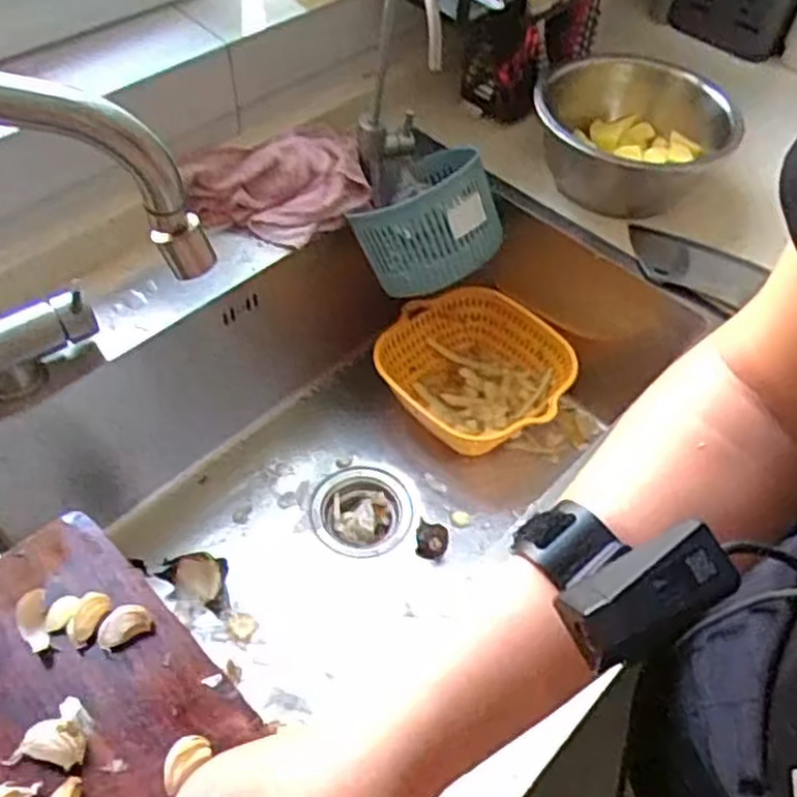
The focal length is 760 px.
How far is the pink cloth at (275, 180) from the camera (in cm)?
75.4
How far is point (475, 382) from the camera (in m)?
0.837
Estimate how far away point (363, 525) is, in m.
0.821
